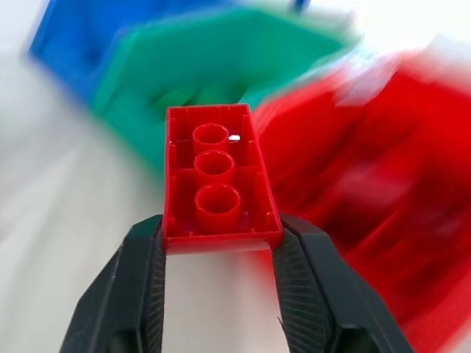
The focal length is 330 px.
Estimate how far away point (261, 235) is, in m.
0.08
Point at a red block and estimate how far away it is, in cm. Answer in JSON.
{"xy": [219, 207], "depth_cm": 9.5}
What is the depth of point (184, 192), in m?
0.10
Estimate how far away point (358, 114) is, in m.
0.22
